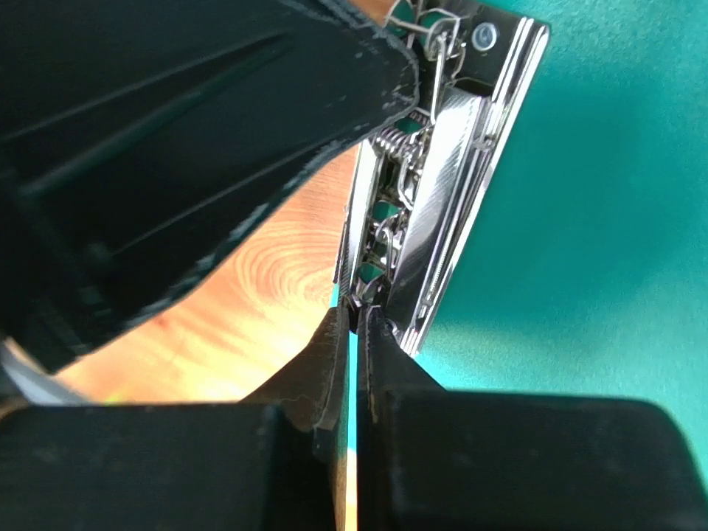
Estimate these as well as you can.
[request] The surface at <116, 59> — depth?
a) 6.3 centimetres b) 3.5 centimetres
[reply] a)
[request] Guess how far the surface at <701, 354> is from the lens.
a) 11.0 centimetres b) 7.1 centimetres
[reply] a)
[request] distance camera the surface at <555, 377>
a) 7.5 centimetres b) 2.5 centimetres c) 4.3 centimetres d) 13.1 centimetres
[reply] d)
[request] What is the direct line distance between the surface at <610, 169> and the surface at <555, 377>?
a) 6.0 centimetres b) 1.9 centimetres c) 1.1 centimetres d) 3.4 centimetres
[reply] a)
[request] Tell me how far into the scene the surface at <610, 169> sits, measured from the camera.
a) 4.5 centimetres b) 9.9 centimetres c) 2.1 centimetres
[reply] b)
[request] Work out how far the surface at <565, 245> is from the camera's viewpoint.
a) 5.6 centimetres b) 11.1 centimetres c) 21.8 centimetres
[reply] b)
